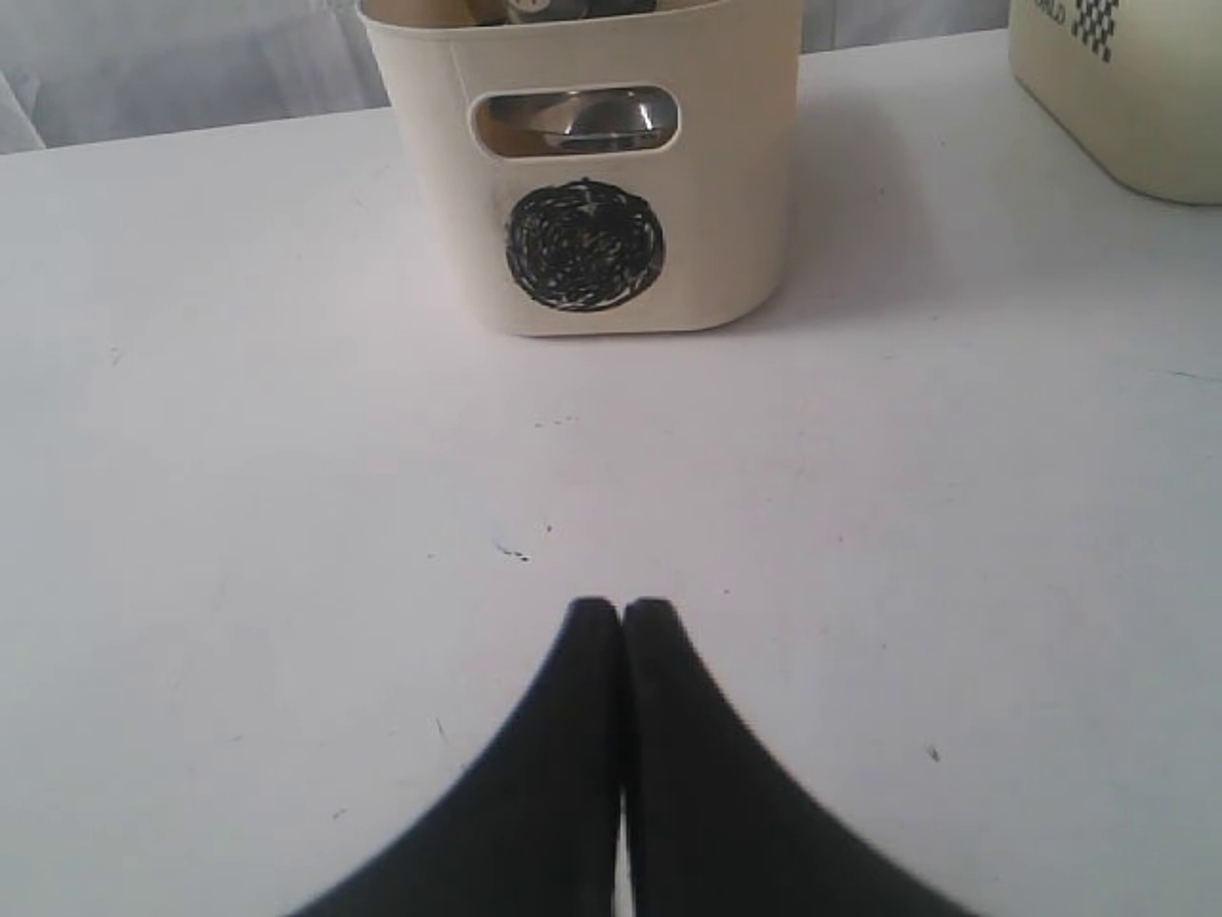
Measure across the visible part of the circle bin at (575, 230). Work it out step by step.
Physical size ≈ 15.3 cm
Edges: (417, 168), (789, 168)
Size in the image = 789 - 417 = 372 px
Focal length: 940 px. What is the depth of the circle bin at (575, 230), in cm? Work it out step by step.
Depth = focal length * physical size / size in the image = 940 * 15.3 / 372 = 38.7 cm
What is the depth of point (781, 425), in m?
0.371
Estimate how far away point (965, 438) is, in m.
0.352
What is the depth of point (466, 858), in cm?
6.5
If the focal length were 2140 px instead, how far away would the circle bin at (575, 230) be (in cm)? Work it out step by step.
Depth = focal length * physical size / size in the image = 2140 * 15.3 / 372 = 88.0 cm
